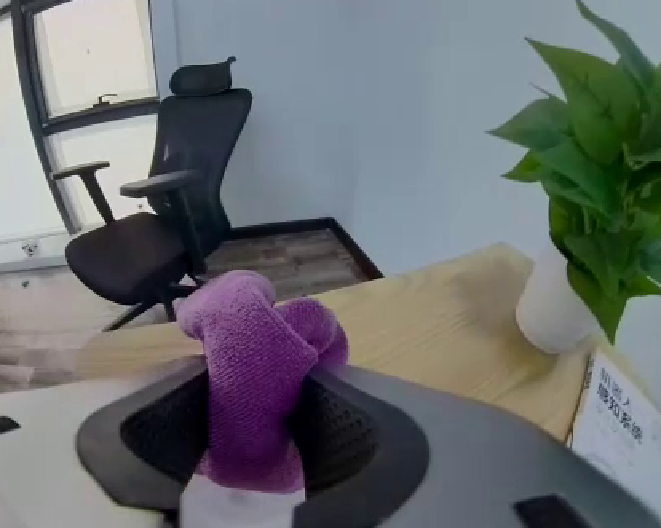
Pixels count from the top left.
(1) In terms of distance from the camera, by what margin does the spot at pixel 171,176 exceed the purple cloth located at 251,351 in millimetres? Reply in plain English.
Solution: The spot at pixel 171,176 is 427 mm farther back.
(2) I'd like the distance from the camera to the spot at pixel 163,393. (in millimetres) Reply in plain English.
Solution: Depth: 57 mm.
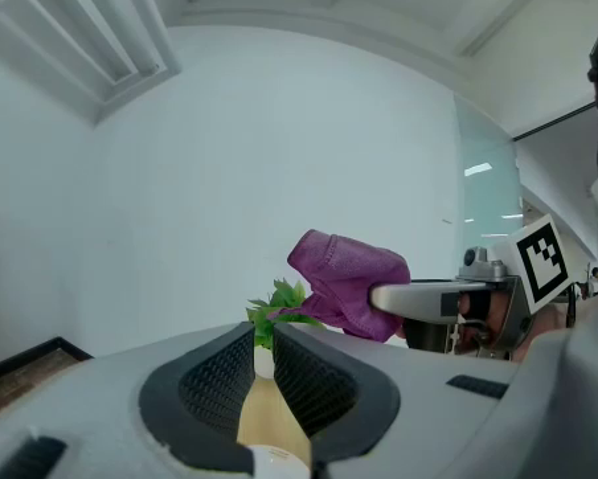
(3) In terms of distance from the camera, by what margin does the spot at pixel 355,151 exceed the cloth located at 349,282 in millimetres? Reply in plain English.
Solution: The spot at pixel 355,151 is 879 mm farther back.
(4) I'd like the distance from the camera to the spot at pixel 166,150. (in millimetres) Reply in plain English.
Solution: Depth: 879 mm.
